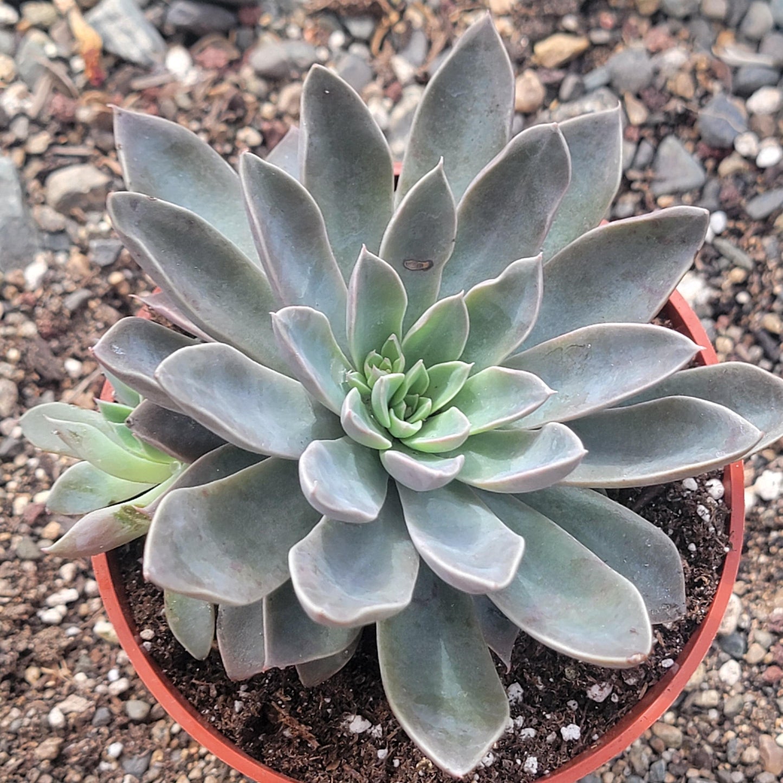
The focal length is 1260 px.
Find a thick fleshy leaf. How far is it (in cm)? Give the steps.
Position in the image: (344, 165)
Endpoints: (324, 68), (349, 276)
Span in pixels = √((349 - 324)² + (276 - 68)²) = 209 px
True span ≈ 4.3 cm
Depth = focal length · true span / span in pixels = 1260 · 4.3 / 209 = 25.9 cm
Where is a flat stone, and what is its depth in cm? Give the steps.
Position in the image: (77, 188)
Endpoints: (45, 190), (110, 184)
Span in pixels = √((110 - 45)² + (190 - 184)²) = 65 px
True span ≈ 1.8 cm
Depth = focal length · true span / span in pixels = 1260 · 1.8 / 65 = 34.9 cm
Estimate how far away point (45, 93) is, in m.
0.364
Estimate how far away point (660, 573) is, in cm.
25.2
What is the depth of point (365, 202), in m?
0.261
